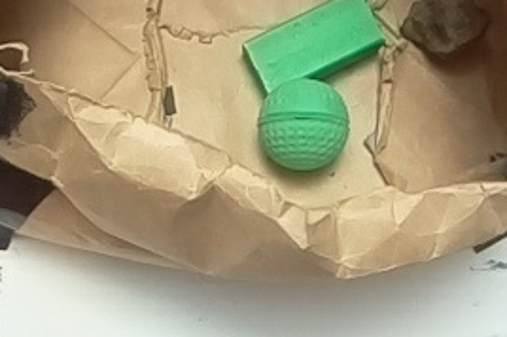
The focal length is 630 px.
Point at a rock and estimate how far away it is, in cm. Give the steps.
Pixel: (445, 21)
Edge pixels: (412, 42), (472, 2)
Apparent size = sqrt((472 - 412)^2 + (42 - 2)^2) = 72 px
True size ≈ 3.2 cm
Distance from the camera = focal length * true size / apparent size = 630 * 3.2 / 72 = 28.0 cm
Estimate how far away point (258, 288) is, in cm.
29.5
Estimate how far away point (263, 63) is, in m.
0.294
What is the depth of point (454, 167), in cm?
29.9
